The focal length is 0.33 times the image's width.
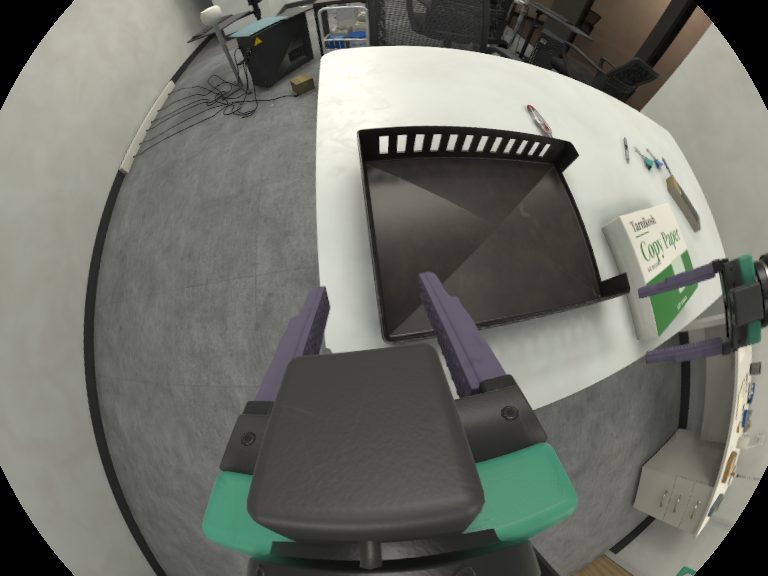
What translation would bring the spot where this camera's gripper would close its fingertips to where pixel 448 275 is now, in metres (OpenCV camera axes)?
(0.084, -0.017, 0.127)

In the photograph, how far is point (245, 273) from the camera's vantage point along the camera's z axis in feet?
3.506

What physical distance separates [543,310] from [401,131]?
11.59 inches

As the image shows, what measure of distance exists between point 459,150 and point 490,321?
24.3 centimetres

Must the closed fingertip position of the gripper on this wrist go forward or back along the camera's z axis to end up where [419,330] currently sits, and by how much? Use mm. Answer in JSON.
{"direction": "forward", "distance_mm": 112}

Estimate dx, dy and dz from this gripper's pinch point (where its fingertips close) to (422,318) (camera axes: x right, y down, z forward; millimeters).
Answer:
(50, 32, 115)

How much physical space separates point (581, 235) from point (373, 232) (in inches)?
12.93

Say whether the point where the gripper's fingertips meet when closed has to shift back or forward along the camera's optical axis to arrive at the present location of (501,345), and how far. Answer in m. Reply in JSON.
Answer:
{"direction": "forward", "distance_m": 0.113}

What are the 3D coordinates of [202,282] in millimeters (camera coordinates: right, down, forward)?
(-911, -28, 1055)

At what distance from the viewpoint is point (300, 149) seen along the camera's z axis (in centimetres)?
123.4

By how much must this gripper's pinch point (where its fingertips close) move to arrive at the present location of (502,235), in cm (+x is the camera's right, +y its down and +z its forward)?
(16.5, -7.2, 14.1)

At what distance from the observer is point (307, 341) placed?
111mm

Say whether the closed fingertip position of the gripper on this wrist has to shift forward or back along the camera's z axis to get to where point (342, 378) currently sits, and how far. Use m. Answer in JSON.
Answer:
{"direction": "back", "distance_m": 0.126}

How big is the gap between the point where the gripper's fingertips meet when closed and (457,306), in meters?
0.064

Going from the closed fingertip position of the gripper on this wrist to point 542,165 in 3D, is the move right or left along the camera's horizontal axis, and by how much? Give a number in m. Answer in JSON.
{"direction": "right", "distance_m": 0.279}

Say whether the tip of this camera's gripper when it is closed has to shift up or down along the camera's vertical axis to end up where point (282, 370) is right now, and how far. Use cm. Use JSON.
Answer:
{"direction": "down", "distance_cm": 3.1}

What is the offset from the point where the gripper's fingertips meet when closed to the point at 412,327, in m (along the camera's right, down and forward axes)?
(0.039, 0.042, 0.113)

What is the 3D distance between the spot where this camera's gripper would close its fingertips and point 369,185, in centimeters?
20.7

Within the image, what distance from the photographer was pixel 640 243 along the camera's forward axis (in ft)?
0.873

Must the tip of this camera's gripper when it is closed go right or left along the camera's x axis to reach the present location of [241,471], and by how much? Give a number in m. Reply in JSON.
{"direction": "left", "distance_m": 0.027}
